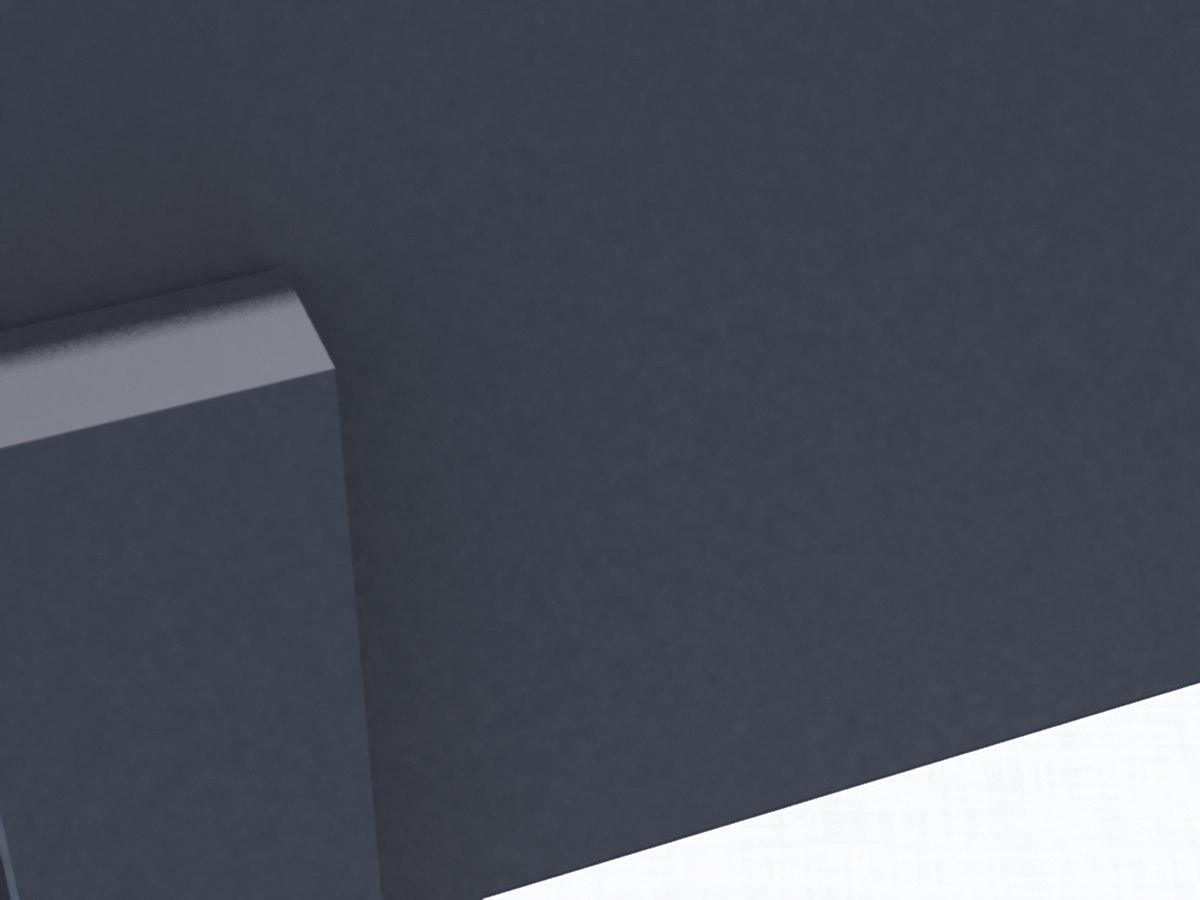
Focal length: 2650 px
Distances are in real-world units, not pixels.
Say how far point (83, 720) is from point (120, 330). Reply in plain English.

Measured in 3D, the distance from point (83, 720) to point (120, 330) is 5.7 centimeters.

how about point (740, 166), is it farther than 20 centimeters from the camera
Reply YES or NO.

YES.

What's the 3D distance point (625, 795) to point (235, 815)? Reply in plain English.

The distance from point (625, 795) to point (235, 815) is 9.4 centimeters.

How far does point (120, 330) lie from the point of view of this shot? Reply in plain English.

From where the picture was taken, point (120, 330) is about 36.3 centimeters away.

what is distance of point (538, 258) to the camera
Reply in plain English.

The z-distance from the camera to point (538, 258) is 39.2 centimeters.

